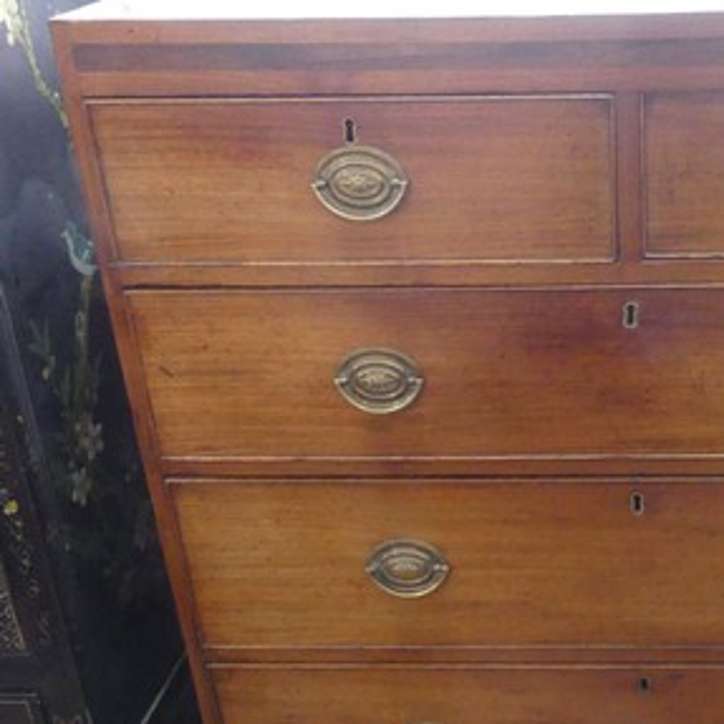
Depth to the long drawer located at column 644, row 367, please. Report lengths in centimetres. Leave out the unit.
176.0
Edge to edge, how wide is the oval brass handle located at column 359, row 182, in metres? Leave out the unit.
0.082
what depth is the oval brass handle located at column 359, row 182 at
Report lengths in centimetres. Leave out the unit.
169.5
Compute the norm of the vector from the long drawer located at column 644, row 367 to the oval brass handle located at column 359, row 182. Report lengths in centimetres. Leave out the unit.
30.2
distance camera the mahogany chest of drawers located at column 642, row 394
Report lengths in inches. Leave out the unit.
69.8
